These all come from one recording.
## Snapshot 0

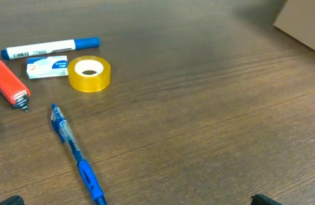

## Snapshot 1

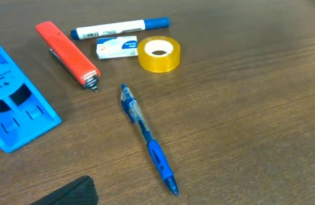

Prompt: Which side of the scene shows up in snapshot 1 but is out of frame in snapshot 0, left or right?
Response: left

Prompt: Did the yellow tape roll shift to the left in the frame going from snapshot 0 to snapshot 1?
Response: no

